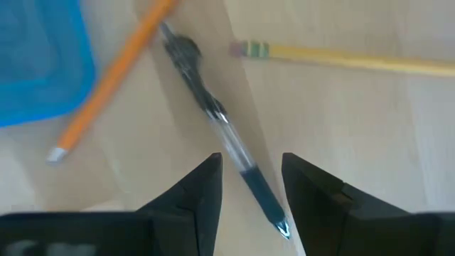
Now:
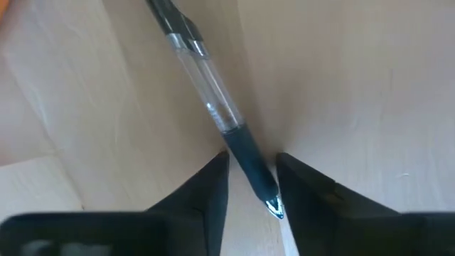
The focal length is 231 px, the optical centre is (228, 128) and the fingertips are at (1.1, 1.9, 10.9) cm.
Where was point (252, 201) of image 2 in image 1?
[268, 232]
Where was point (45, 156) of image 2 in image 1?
[115, 197]
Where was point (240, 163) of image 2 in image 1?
[254, 195]
